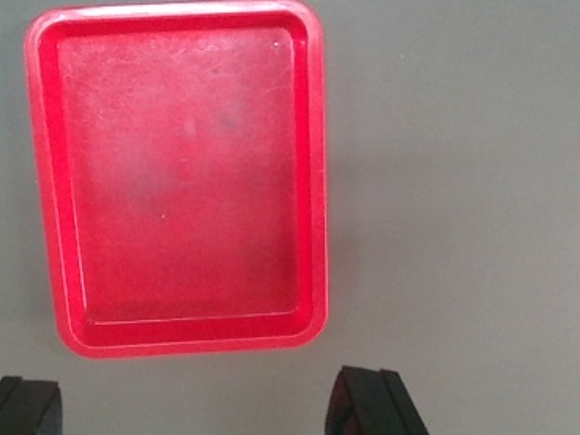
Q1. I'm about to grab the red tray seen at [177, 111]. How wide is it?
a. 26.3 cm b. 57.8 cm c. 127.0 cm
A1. a

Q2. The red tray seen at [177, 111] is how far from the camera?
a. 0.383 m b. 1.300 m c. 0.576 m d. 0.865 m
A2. c

